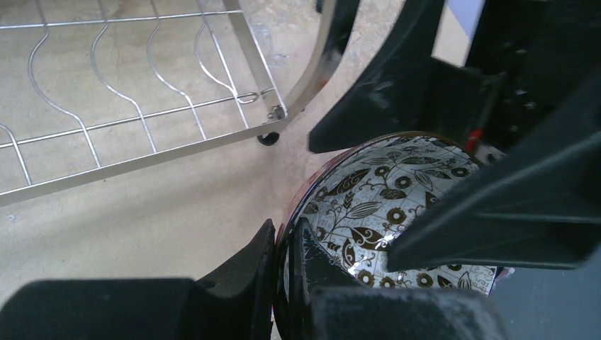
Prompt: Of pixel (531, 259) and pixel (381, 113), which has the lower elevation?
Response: Pixel (381, 113)

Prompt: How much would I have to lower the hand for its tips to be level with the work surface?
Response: 15.1 cm

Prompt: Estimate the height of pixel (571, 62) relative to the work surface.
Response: 23.8 cm

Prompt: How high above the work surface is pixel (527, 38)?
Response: 22.5 cm

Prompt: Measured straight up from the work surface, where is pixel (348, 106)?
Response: 15.3 cm

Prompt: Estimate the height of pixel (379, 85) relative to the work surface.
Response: 16.3 cm

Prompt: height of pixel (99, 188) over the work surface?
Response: 0.0 cm

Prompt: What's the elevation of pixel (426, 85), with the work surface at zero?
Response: 16.6 cm

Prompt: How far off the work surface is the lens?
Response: 29.1 cm

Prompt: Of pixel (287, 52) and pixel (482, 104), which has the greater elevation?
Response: Pixel (482, 104)

